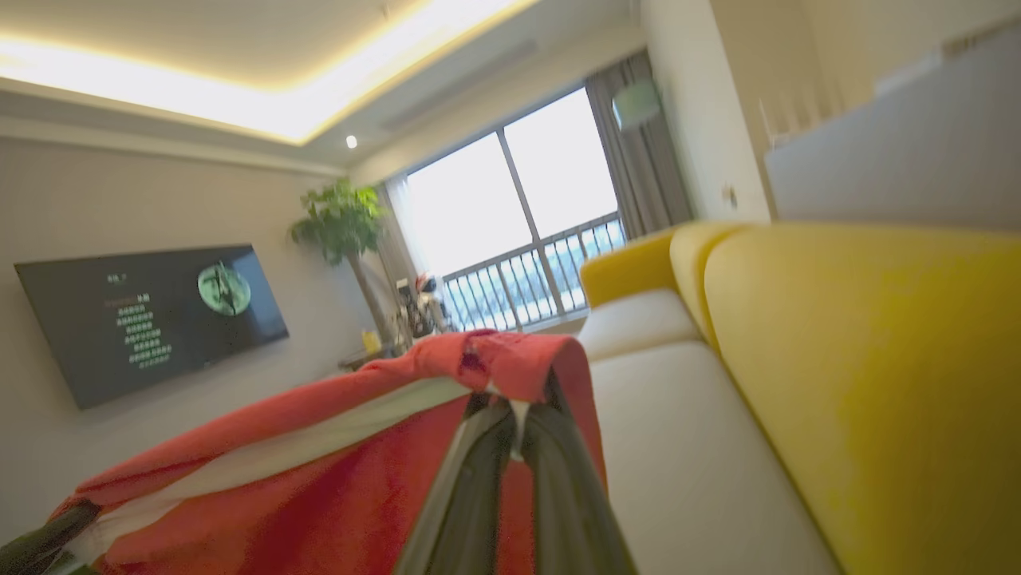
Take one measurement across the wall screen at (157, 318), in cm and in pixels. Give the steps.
Physical size ≈ 65.3 cm
Opposite edges: (135, 254), (178, 376)
Apparent size = √((178 - 135)² + (376 - 254)²) = 129 px
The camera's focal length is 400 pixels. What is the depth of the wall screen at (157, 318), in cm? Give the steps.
Depth = focal length · physical size / apparent size = 400 · 65.3 / 129 = 202.5 cm
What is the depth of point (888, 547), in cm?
34.6
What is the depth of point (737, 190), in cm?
155.9
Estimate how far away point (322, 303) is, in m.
2.93
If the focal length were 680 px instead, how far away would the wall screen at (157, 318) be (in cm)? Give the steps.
Depth = focal length · physical size / apparent size = 680 · 65.3 / 129 = 344.2 cm
